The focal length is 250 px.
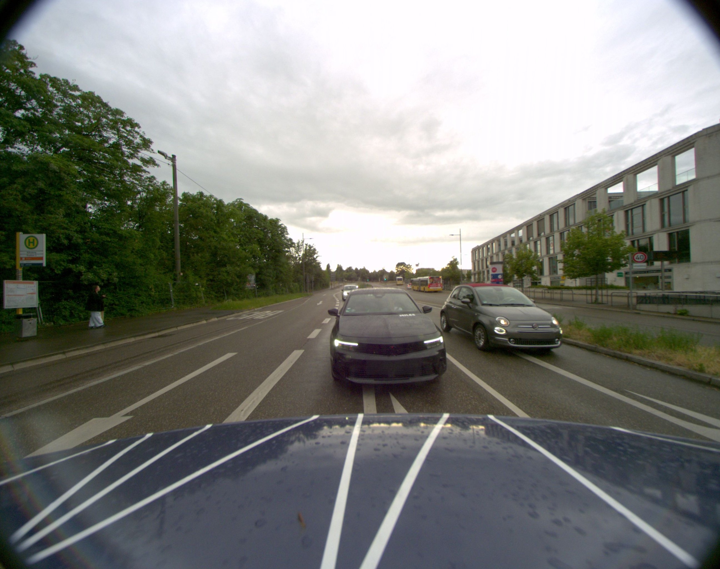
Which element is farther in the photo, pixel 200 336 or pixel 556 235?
pixel 556 235

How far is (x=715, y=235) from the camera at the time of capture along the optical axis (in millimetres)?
23143

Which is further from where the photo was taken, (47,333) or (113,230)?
(113,230)

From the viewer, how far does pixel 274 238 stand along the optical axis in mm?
36336

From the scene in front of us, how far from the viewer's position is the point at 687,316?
1173 cm

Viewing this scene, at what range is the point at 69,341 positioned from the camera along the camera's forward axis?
835cm

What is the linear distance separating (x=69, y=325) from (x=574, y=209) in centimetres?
5785

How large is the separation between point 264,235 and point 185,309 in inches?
787

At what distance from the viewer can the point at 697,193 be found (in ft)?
78.9

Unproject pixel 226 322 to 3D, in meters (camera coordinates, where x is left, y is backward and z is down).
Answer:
(7.12, -13.32, 1.86)

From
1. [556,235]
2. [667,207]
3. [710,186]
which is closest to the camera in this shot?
[710,186]

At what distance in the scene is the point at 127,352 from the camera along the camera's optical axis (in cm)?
745

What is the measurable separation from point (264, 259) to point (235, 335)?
3214cm

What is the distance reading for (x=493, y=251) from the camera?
76.4 metres

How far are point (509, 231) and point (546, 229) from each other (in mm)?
16602

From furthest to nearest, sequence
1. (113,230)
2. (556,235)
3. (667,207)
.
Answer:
1. (556,235)
2. (667,207)
3. (113,230)

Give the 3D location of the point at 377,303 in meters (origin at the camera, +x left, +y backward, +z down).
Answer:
(-0.34, -5.14, 0.33)

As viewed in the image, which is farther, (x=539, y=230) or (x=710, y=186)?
(x=539, y=230)

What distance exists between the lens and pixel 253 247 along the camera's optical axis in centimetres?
2981

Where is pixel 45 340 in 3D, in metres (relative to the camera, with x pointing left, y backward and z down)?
(10.71, -8.58, 1.79)

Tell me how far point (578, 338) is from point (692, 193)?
33121 millimetres

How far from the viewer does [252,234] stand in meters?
33.4

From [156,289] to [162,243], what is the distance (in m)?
5.94
